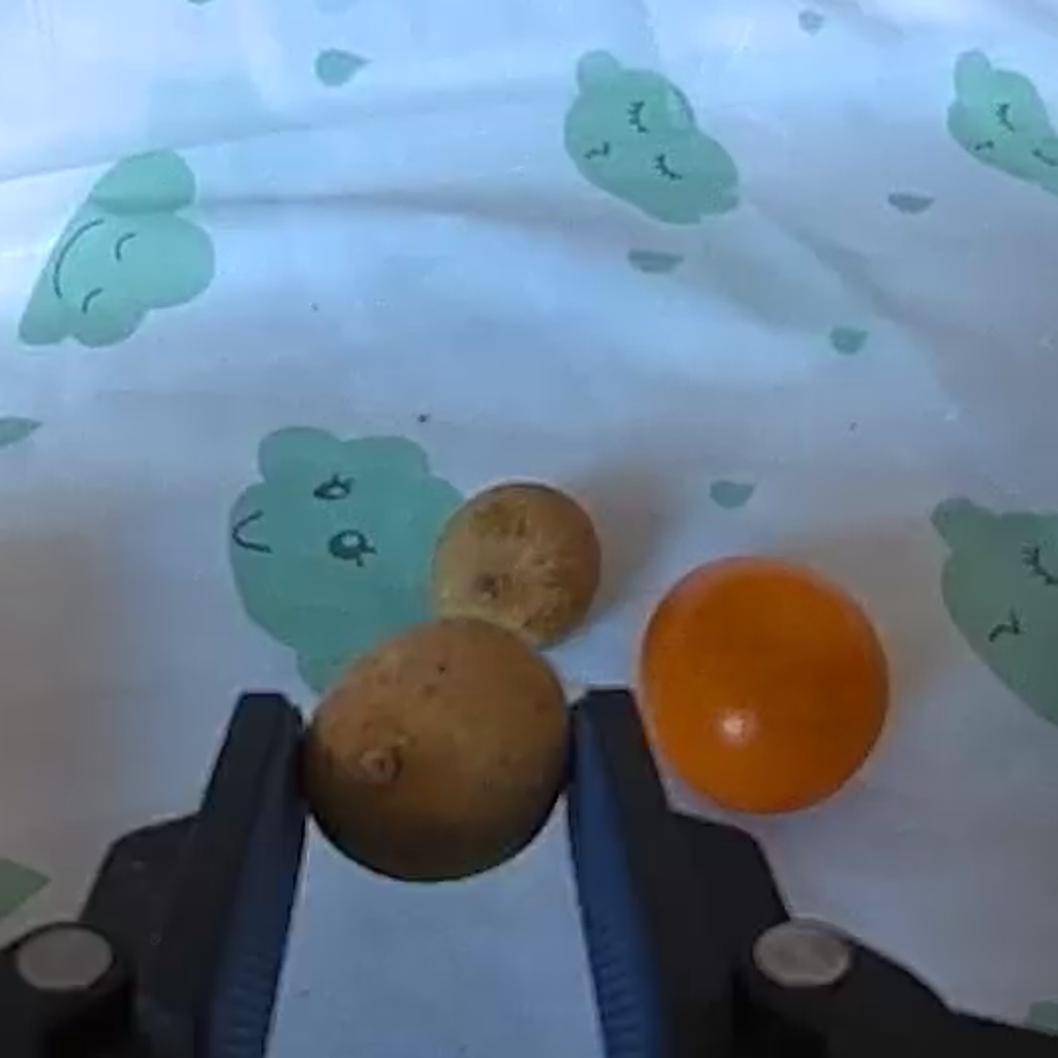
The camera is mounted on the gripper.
**Question:** If the tan-brown round fruit located at 440,734 tows the orange located at 759,680 behind it, which way is the pair heading in the image, right or left? Return JSON.
**Answer:** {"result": "left"}

**Question:** Shifting the orange located at 759,680 which way, right or left in the camera view, would widen the horizontal gap between it and the tan-brown round fruit located at 440,734? Return JSON.
**Answer:** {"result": "right"}

